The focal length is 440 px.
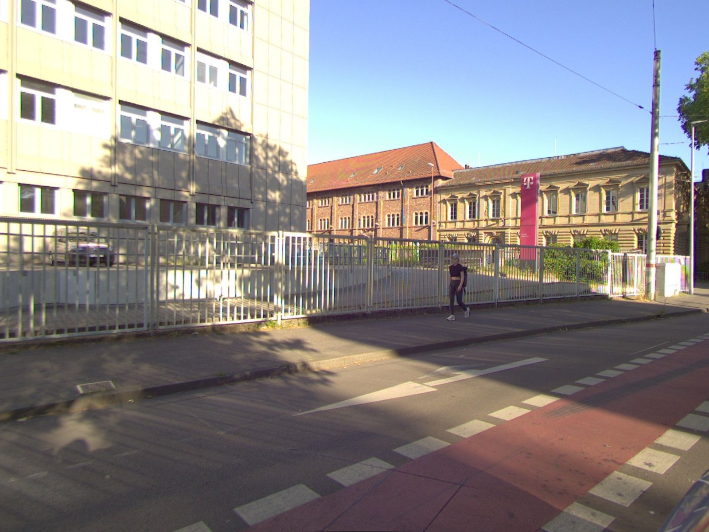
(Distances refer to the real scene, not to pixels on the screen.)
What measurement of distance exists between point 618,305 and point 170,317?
14.1 metres

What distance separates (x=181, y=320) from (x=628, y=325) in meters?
11.2

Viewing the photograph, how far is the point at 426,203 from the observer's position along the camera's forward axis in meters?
55.6

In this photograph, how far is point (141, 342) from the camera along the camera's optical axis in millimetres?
7413

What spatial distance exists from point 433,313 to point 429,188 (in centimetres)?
4524

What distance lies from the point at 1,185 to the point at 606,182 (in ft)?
150

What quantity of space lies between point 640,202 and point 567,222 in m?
6.41

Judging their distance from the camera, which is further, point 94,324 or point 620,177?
point 620,177

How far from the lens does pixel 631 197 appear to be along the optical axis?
4000 centimetres

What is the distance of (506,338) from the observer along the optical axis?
937 centimetres

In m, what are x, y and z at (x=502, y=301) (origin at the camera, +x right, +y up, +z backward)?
(4.66, -1.07, -13.81)

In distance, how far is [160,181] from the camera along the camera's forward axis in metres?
27.3

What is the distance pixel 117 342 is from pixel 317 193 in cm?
6340

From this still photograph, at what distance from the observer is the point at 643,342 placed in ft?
29.4

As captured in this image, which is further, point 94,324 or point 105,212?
point 105,212

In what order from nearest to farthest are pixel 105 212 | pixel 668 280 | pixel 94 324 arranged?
pixel 94 324
pixel 668 280
pixel 105 212

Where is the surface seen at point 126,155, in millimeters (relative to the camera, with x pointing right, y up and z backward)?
(-13420, 6286, -26030)

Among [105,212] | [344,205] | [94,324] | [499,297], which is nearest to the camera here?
[94,324]

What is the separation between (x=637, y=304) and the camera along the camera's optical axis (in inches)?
621

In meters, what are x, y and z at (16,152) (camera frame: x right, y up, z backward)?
(-16.98, 5.46, -22.21)

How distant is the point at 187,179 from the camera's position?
94.0 ft

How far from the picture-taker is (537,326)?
409 inches

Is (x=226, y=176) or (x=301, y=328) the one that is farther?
(x=226, y=176)
